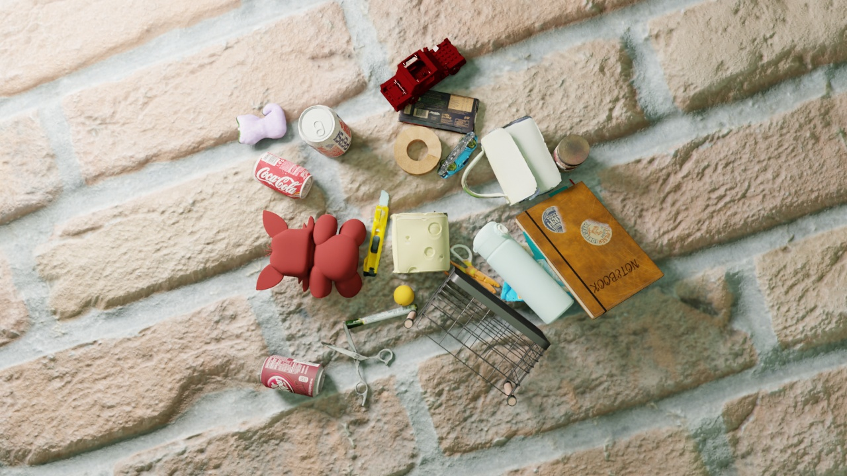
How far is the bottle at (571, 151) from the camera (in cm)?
113.3
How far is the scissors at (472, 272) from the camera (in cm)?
118.8
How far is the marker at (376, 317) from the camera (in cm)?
119.5
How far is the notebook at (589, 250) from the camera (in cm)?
110.3
